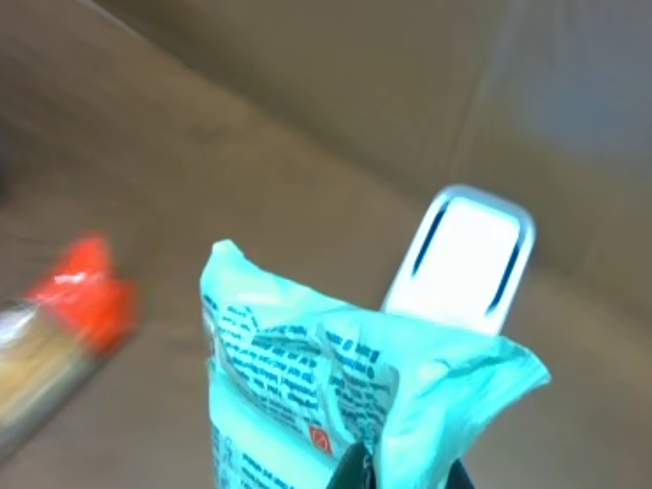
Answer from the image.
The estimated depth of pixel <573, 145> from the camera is 0.45 m.
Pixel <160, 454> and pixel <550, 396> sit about 0.30 m from each other.
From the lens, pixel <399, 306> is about 0.44 m away.
